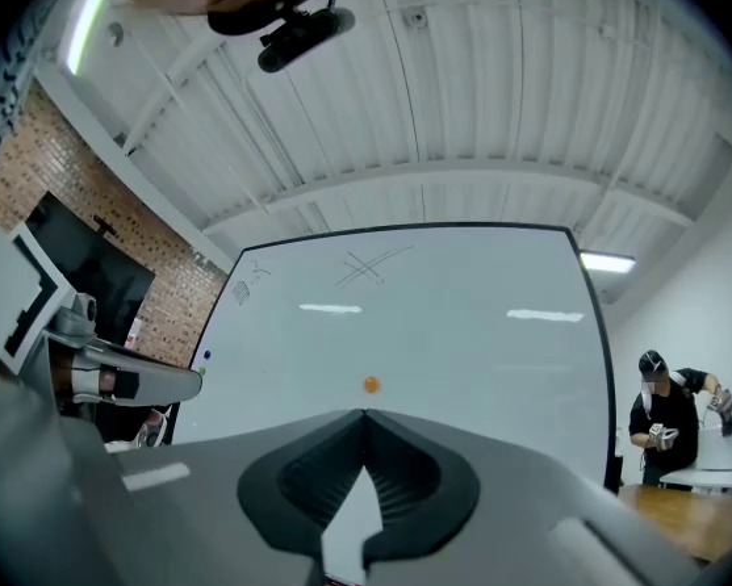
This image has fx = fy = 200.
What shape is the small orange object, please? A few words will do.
It is round.
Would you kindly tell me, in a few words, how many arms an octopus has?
Eight arms
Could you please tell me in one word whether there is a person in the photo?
Yes
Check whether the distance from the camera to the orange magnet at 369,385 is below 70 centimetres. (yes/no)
Yes.
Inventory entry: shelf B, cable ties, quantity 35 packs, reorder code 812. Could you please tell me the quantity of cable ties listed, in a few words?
35 packs
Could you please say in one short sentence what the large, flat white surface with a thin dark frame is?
It is a whiteboard.
